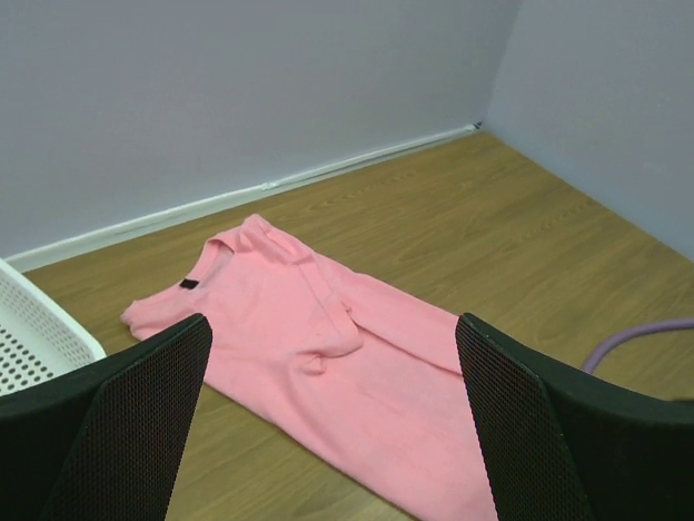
Prompt: Depth estimate for the point at (82, 139), please. In meters, please. No need to be exact. Number only.
Response: 0.57

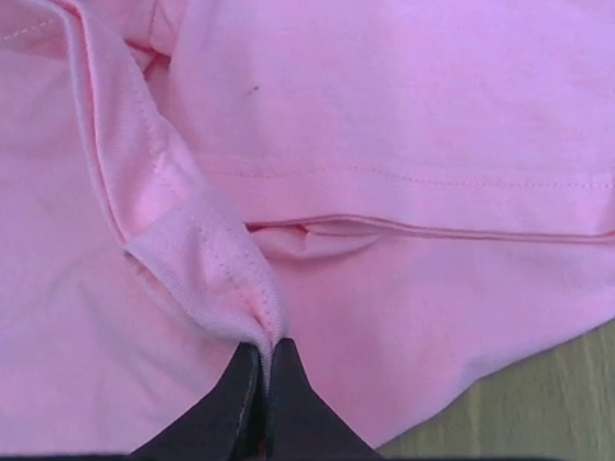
Prompt: Depth estimate for the point at (507, 316), please. In meters, please. No need to be exact. Number only.
Response: 0.20

